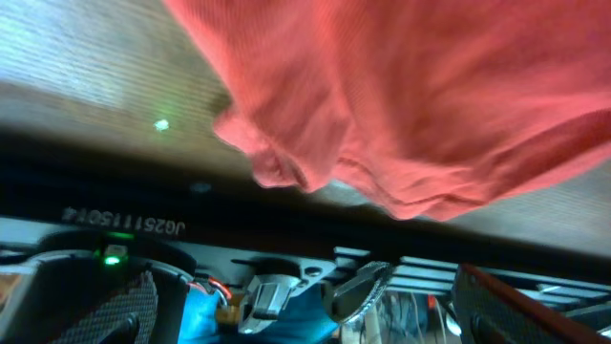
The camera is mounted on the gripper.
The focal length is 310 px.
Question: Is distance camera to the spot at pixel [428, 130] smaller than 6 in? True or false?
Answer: True

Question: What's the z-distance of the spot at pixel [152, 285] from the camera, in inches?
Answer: 3.7

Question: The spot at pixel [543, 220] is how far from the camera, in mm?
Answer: 180

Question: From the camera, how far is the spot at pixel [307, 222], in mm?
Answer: 169

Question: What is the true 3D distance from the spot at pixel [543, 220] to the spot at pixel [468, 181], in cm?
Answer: 9.8

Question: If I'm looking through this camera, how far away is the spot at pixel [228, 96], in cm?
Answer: 10.4

